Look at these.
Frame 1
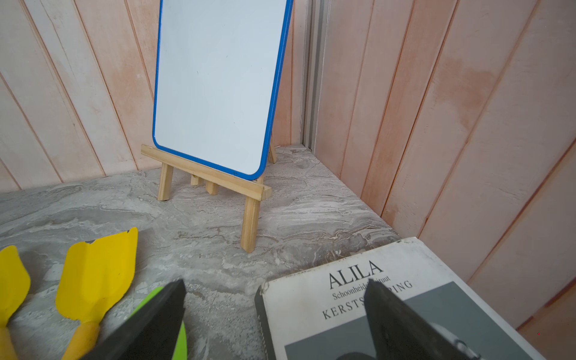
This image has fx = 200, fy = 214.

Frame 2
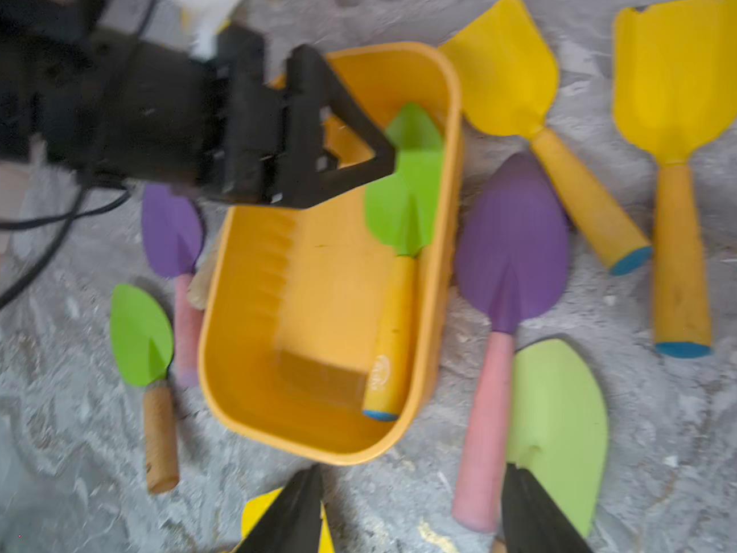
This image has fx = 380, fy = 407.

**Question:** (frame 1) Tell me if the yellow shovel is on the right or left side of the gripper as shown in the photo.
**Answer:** Left

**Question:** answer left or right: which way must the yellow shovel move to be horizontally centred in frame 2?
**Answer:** Left

